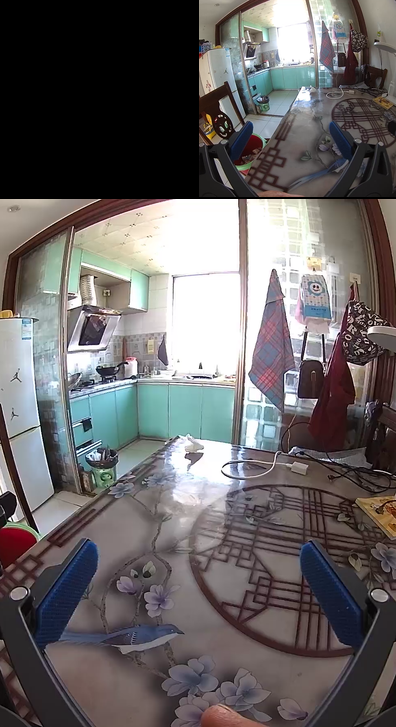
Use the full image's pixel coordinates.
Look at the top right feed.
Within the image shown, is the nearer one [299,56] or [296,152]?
[296,152]

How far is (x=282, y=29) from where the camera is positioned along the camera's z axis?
2.714 meters

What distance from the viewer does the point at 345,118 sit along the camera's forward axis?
408 mm

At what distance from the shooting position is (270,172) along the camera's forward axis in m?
0.204

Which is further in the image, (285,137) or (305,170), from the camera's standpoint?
(285,137)

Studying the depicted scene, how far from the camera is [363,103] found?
501 millimetres

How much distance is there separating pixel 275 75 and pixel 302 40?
5.029 ft

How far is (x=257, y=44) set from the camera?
2374 millimetres

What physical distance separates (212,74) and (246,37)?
1.704 meters

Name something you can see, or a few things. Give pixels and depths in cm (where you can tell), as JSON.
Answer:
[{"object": "table", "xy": [307, 121], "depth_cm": 42.4}, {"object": "crumpled white tissue", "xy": [312, 89], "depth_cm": 72.5}, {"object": "red bin", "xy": [253, 149]}]

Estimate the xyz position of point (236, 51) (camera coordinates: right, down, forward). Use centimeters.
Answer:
(-114.3, -89.3, 132.4)

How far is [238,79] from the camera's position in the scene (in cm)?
158.8

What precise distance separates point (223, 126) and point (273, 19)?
285.7 cm

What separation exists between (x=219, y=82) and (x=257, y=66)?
168.1 centimetres

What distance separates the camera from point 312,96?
0.670 m

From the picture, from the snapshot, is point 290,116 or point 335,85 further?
point 335,85

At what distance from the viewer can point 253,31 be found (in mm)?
2169

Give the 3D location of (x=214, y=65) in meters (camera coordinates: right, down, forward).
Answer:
(-1.269, -0.504, 0.929)
